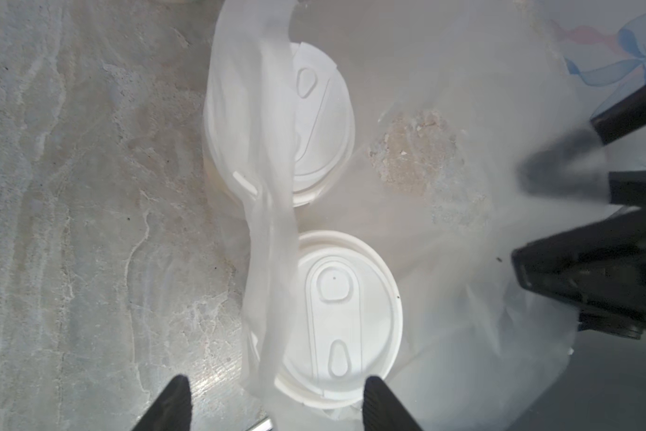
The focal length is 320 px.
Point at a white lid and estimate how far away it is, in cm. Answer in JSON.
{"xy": [346, 338], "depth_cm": 16.2}
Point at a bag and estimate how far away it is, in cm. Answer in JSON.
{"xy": [450, 102], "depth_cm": 44.2}
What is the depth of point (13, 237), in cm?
27.7
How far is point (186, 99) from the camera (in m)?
0.333
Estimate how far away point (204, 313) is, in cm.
32.0
